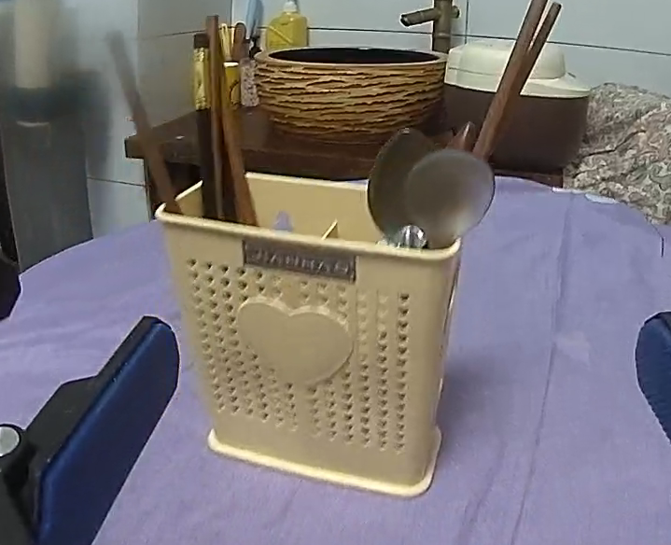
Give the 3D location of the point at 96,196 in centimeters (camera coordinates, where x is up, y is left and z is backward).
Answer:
(14.5, 52.6, -117.8)

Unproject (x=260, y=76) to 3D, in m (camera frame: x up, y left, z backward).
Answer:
(0.344, 0.139, -0.981)

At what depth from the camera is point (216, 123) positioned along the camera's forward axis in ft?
0.984

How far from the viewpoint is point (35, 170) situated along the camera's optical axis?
100.1cm

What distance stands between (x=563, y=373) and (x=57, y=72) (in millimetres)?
923

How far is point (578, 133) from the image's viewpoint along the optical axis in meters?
0.813

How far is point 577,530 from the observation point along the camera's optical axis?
266mm

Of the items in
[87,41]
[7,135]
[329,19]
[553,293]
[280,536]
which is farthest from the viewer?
[329,19]

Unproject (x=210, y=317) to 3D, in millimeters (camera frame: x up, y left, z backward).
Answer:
(-24, 62, -282)

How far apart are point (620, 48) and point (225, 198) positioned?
3.766ft

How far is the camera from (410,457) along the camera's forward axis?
290mm

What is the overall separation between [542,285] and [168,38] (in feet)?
3.083

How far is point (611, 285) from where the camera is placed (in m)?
0.488

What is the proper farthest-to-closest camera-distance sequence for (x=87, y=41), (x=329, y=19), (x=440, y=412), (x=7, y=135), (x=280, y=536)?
(x=329, y=19)
(x=87, y=41)
(x=7, y=135)
(x=440, y=412)
(x=280, y=536)

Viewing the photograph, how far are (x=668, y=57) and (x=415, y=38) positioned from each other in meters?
0.599

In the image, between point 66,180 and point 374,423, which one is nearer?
point 374,423

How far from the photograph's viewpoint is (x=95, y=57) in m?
1.035

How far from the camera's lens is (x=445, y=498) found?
0.298m

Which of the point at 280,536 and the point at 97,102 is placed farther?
the point at 97,102

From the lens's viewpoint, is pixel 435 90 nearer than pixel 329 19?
Yes

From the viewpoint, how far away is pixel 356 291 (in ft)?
0.805

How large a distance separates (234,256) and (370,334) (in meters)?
0.069

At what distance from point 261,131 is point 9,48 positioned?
1.658 ft
